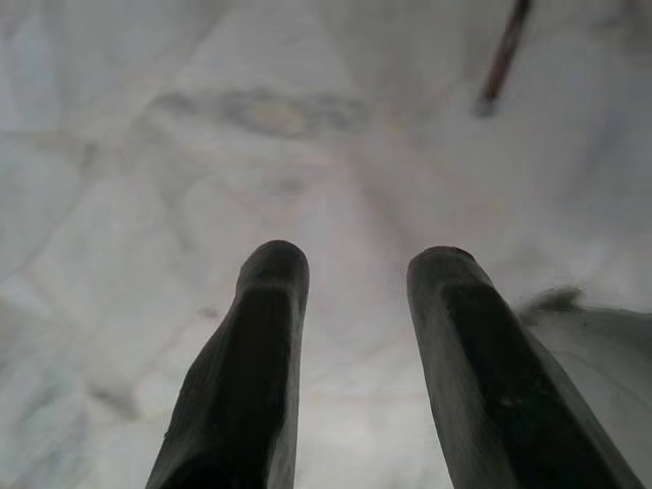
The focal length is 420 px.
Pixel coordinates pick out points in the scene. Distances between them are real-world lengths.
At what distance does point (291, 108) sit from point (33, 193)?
538mm

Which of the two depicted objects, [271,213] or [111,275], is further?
[111,275]

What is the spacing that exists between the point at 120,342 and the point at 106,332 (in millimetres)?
35

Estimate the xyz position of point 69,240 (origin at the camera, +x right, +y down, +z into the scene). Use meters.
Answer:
(-0.487, -0.004, 0.787)

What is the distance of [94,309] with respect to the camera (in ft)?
2.535

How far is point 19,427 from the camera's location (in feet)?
2.606

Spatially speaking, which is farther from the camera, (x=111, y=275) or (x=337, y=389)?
(x=111, y=275)

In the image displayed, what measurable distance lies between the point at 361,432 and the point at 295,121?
0.503 m

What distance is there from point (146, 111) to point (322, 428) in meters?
0.635

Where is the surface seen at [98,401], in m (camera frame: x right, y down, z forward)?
(-0.423, 0.292, 0.768)

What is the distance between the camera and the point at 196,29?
2.497 feet

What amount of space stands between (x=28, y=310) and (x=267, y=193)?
1.746 ft

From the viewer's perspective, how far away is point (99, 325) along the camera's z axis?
2.529ft

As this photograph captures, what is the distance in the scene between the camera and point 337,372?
25.75 inches

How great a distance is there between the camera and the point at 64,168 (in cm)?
79.5

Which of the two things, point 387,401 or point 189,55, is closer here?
point 387,401

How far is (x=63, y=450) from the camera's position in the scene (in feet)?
2.553

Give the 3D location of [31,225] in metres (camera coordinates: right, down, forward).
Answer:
(-0.573, -0.034, 0.805)

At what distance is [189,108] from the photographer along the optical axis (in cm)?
74.9

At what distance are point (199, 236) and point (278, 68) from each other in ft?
1.044

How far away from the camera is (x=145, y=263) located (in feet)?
2.474
